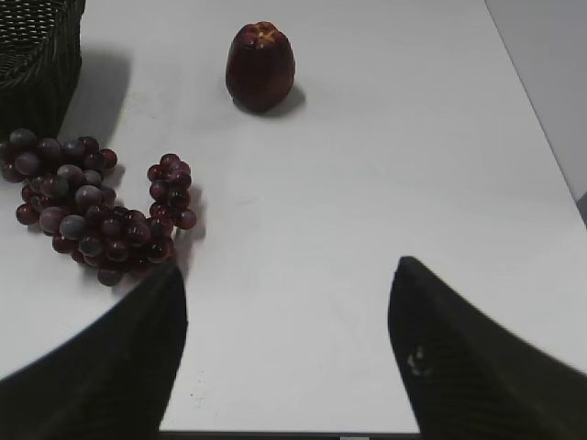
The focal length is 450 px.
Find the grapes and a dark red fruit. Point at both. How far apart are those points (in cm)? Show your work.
Grapes: at (91, 206), depth: about 36.5 cm
Dark red fruit: at (260, 66), depth: about 47.0 cm
Difference across the image: about 19.4 cm
Depth difference = 47.0 - 36.5 = 10.5 cm
Straight-line distance = sqrt(difference across the image^2 + depth difference^2) = sqrt(19.4^2 + 10.5^2) = 22.1 cm
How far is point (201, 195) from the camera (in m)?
0.439
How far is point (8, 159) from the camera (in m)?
0.403
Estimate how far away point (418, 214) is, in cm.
41.7
